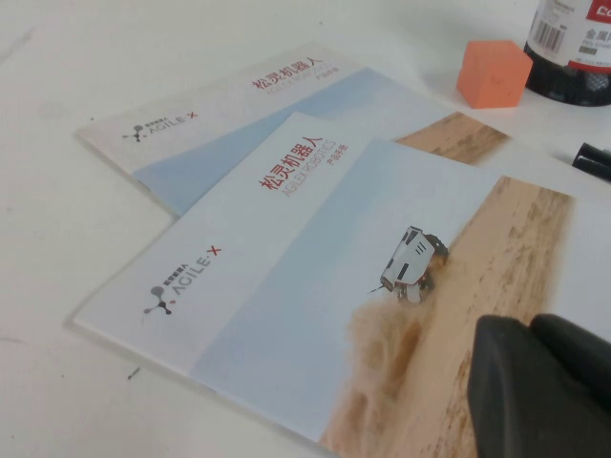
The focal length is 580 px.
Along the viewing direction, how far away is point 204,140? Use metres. 0.371 metres
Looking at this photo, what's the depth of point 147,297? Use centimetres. 27.7 centimetres
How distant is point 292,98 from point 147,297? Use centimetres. 20.0 centimetres
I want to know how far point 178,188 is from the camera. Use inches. 13.2 inches
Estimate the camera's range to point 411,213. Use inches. 12.7 inches
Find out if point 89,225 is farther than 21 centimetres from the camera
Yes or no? yes
